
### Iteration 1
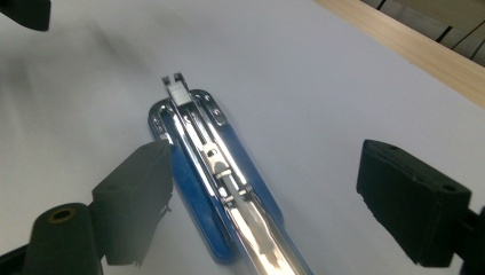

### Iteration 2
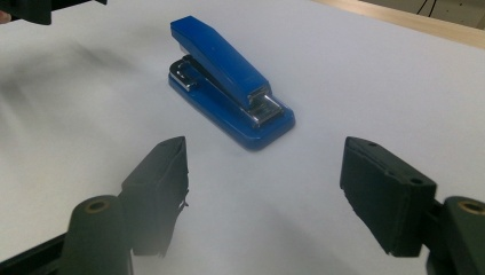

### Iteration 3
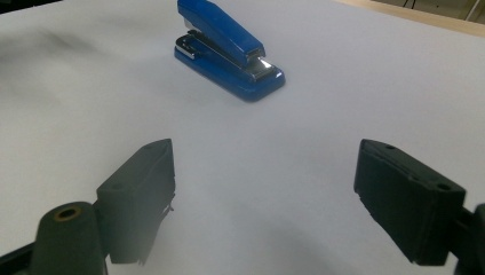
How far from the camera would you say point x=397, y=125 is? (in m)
0.192
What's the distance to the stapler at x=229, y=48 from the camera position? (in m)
0.221
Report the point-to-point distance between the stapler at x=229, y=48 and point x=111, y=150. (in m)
0.129
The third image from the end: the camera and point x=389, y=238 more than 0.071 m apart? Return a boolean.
true
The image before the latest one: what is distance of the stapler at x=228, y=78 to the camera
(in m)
0.181
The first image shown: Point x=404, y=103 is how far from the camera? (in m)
0.225
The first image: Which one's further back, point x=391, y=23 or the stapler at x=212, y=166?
point x=391, y=23
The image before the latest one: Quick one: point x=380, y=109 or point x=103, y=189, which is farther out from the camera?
point x=380, y=109
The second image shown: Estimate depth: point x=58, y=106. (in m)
0.235
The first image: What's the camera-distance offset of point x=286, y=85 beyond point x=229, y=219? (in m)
0.105
